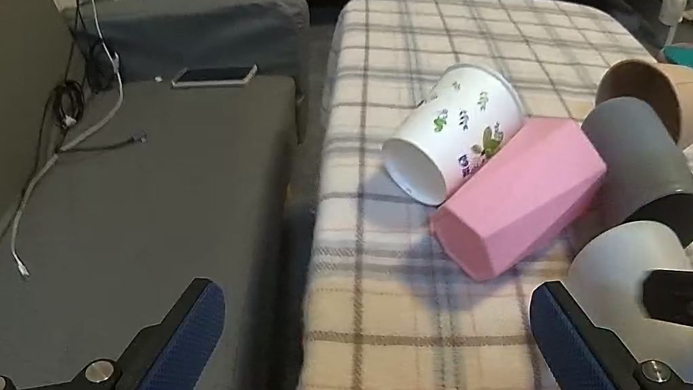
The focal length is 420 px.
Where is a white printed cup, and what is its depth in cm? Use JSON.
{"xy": [472, 111], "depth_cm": 25.3}
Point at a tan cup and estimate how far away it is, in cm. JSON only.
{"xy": [672, 89], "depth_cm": 23.9}
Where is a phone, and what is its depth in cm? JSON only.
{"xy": [212, 77], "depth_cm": 75.6}
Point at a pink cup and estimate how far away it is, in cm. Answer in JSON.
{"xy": [548, 172], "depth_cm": 21.6}
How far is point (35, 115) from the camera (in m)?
0.567
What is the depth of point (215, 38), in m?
0.745
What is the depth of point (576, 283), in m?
0.188
